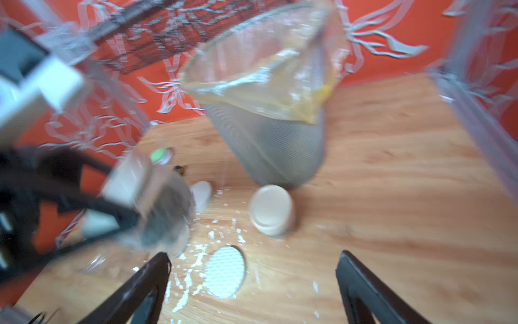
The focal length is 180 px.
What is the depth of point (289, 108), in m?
0.24
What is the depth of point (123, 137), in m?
0.87
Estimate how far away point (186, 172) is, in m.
0.60
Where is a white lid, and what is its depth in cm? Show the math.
Position in the image: (270, 209)
Edge pixels: (249, 212), (293, 208)
Size in pixels = √((293 − 249)² + (212 − 208)²) = 44 px
Real size ≈ 8.1 cm
Distance from the camera = focal length × real size ÷ size in pixels = 180 × 8.1 ÷ 44 = 33.1 cm
